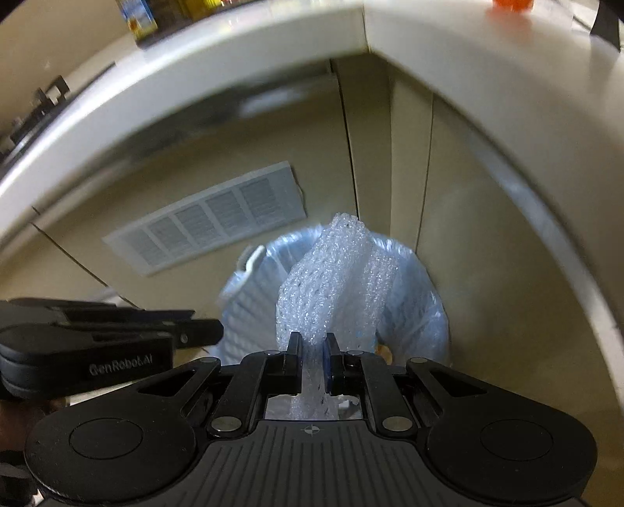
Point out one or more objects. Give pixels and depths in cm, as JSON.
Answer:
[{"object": "pale blue plastic bag", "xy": [413, 296], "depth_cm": 29.7}, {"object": "white countertop", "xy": [273, 43], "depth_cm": 14.9}]

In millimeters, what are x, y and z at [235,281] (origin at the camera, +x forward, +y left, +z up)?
(332, 86, -15)

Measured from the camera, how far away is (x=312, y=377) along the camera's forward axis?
131mm

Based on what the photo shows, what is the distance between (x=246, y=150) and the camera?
24.1 cm

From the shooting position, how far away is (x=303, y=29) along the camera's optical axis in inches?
5.66

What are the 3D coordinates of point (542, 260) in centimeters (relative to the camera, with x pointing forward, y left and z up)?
(10.5, -10.9, 0.4)

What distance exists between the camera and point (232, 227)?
0.32m

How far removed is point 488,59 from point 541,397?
0.17m

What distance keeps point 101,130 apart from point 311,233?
0.25 metres

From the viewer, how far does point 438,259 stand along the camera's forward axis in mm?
249

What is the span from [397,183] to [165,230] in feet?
0.85

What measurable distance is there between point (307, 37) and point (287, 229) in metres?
0.22

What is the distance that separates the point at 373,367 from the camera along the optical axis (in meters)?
0.09

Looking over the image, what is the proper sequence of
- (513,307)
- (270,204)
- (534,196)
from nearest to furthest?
(534,196) → (513,307) → (270,204)

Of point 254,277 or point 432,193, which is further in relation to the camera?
point 254,277

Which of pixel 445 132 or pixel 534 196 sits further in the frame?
pixel 445 132

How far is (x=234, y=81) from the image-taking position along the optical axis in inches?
6.53

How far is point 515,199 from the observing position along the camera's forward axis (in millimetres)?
114
